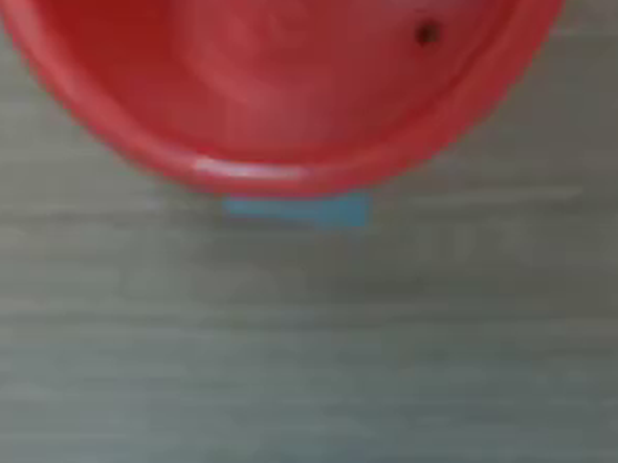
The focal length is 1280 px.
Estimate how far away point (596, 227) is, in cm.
27.2
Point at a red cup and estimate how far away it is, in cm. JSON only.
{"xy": [265, 53], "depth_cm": 26.8}
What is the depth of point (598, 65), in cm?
26.3
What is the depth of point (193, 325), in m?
0.293
